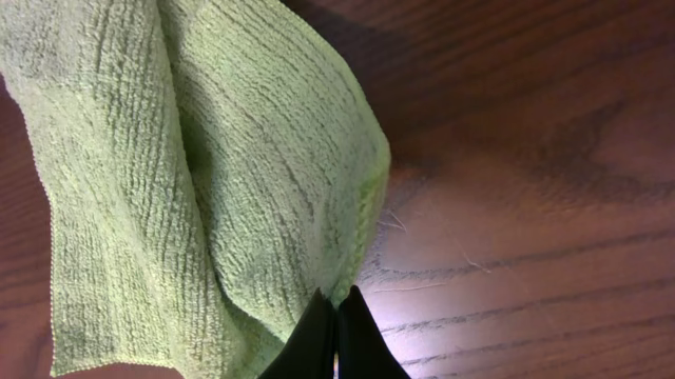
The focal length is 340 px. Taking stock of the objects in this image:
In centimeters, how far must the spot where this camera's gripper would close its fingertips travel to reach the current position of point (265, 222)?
7.0

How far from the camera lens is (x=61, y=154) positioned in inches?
6.76

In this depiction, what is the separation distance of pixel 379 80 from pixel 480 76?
4.2cm

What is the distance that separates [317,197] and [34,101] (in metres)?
0.148

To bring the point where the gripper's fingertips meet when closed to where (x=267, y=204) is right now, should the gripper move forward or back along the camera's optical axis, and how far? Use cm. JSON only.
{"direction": "forward", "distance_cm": 5.9}

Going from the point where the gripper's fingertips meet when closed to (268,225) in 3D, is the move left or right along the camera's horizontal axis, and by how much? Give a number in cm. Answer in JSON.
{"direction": "left", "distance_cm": 2.9}

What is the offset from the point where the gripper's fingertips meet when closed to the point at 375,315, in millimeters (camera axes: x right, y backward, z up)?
(20, -68, -26)

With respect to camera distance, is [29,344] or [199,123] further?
[29,344]

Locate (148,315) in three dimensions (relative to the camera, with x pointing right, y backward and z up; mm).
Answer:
(-97, -176, -66)

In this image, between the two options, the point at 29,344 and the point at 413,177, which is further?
the point at 29,344

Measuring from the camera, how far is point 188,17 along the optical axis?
0.152 meters

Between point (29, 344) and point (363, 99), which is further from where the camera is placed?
point (29, 344)

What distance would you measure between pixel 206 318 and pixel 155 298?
0.100 ft

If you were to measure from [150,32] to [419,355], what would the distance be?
0.192m

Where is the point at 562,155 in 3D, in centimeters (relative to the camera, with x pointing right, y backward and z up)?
(9.3, -13.9, 1.3)

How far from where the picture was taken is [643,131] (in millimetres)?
132

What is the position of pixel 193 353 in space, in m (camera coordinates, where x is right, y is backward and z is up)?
(-0.068, -0.165, -0.080)

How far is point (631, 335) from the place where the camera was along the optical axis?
14.2 cm

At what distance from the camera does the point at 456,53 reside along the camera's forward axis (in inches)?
5.56

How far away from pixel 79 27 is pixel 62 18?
0.012 meters

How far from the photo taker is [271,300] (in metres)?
0.152

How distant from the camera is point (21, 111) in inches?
6.75

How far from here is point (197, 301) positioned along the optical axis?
0.531 ft

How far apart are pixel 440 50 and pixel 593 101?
0.063 metres

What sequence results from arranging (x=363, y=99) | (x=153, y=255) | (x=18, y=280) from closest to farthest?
(x=363, y=99) < (x=153, y=255) < (x=18, y=280)

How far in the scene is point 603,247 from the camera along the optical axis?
140 millimetres

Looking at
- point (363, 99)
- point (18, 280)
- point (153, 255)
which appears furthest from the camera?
point (18, 280)
